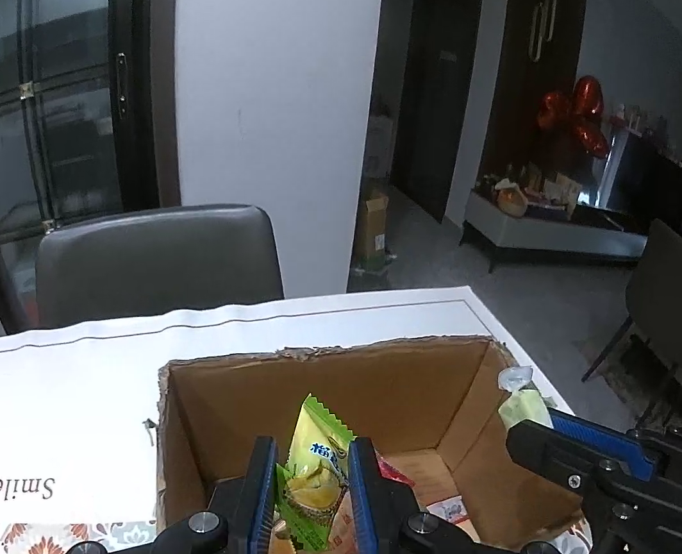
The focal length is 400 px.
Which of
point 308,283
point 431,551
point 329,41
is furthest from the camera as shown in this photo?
point 308,283

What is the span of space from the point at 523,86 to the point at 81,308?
248.2 cm

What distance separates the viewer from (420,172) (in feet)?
10.08

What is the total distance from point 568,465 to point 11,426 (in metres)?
0.49

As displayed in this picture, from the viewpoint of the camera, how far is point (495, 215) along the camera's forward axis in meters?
2.16

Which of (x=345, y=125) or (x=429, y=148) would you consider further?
(x=429, y=148)

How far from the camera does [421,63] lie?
282.7 cm

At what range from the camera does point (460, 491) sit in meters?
0.30

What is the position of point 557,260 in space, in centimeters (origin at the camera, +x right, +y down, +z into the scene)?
(154.1, -17.6, 252.7)

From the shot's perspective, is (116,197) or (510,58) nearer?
(116,197)

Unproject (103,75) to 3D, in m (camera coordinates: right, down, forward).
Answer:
(-0.703, -0.670, 0.951)

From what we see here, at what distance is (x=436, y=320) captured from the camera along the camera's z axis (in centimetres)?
54.7

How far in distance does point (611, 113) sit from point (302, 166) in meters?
2.53

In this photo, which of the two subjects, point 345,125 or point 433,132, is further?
point 433,132

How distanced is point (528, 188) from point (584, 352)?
107.8cm

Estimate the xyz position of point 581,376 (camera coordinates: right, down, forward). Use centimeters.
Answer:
(114.7, 41.3, 157.1)

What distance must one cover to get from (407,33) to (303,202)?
8.360ft

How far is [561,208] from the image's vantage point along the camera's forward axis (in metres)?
2.21

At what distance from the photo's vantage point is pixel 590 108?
6.861ft

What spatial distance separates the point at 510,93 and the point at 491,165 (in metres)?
0.49

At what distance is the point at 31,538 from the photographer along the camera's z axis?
0.673 ft

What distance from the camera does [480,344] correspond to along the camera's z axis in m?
0.27

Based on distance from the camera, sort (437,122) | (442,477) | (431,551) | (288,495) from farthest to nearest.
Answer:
1. (437,122)
2. (442,477)
3. (288,495)
4. (431,551)
